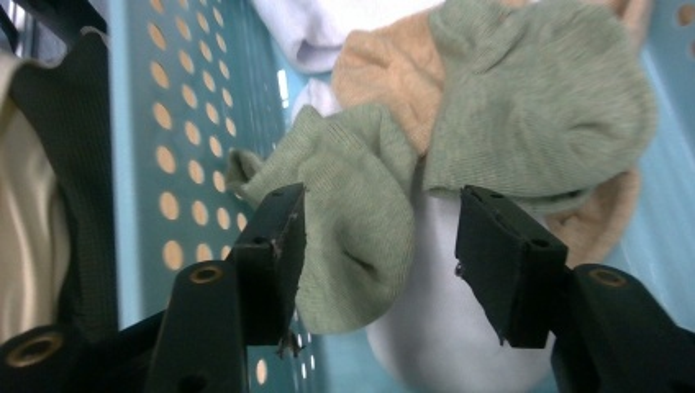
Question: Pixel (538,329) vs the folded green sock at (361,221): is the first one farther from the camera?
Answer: No

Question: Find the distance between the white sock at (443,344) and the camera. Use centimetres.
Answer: 13.1 cm

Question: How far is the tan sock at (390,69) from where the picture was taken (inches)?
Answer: 6.3 in

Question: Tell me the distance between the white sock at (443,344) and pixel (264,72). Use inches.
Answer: 6.1 in

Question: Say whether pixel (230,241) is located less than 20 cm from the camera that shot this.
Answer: Yes

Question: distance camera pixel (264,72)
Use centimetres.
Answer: 18.8 cm

